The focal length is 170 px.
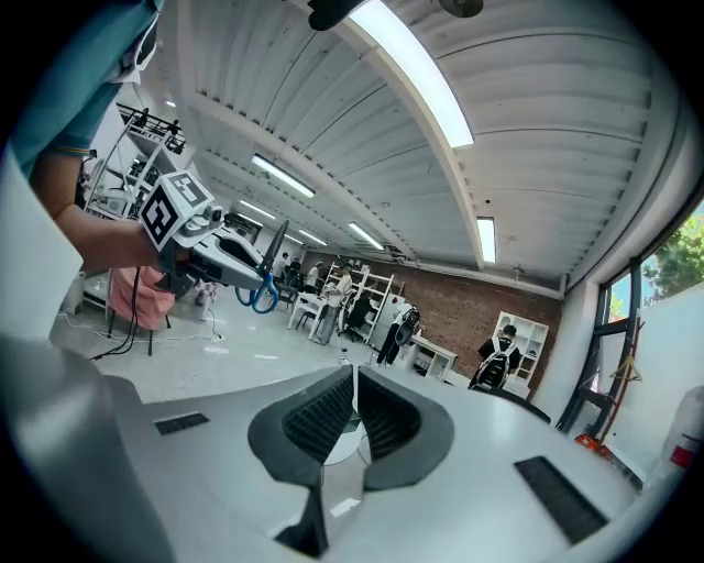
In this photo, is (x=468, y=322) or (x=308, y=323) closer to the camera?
(x=468, y=322)

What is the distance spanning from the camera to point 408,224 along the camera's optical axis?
3422 mm

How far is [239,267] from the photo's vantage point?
0.196m

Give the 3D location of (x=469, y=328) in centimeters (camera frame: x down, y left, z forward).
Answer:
(109.3, -267.8, 341.2)

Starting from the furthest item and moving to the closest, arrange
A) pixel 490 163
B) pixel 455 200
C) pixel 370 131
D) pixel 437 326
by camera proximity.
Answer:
1. pixel 437 326
2. pixel 455 200
3. pixel 370 131
4. pixel 490 163

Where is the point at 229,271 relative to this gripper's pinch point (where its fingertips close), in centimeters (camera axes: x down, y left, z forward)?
(-6.8, 16.1, 8.2)

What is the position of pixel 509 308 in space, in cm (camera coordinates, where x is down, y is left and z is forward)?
(58.7, -342.5, 288.5)

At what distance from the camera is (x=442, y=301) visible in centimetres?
405.6

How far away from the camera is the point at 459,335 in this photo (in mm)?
3526

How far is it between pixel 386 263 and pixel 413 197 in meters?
3.346

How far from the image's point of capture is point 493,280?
3.130m

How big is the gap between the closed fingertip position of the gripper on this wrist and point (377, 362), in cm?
366.2

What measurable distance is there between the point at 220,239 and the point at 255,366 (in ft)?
7.005

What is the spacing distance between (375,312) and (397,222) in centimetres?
257.3

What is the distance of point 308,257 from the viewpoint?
19.595 feet

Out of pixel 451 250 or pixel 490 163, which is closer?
pixel 490 163

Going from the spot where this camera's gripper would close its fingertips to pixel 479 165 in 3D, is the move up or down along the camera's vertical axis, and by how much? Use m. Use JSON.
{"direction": "up", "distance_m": 1.337}

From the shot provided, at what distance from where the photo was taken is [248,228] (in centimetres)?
539.9

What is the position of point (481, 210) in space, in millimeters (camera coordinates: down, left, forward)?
(-1052, -1837, 1983)

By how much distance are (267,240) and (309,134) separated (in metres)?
4.539

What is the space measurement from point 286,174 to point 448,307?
460.0cm

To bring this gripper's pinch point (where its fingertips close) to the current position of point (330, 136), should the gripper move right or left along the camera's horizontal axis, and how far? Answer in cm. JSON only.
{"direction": "left", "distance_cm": 33.4}

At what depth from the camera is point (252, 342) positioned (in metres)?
2.197

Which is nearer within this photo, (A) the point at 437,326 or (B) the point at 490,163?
(B) the point at 490,163

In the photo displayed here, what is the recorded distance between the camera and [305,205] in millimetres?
4373

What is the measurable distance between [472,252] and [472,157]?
2.447 meters

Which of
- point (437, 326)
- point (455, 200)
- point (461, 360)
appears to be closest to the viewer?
point (455, 200)
